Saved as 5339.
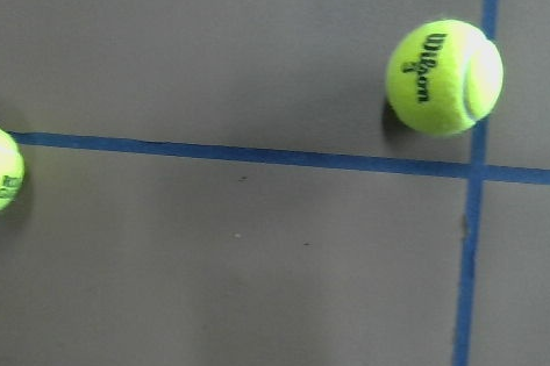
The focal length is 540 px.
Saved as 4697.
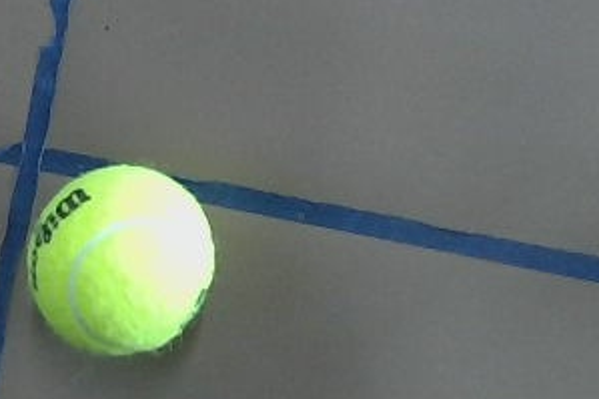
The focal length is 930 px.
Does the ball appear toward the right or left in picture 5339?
right
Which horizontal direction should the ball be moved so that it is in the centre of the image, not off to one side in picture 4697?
right
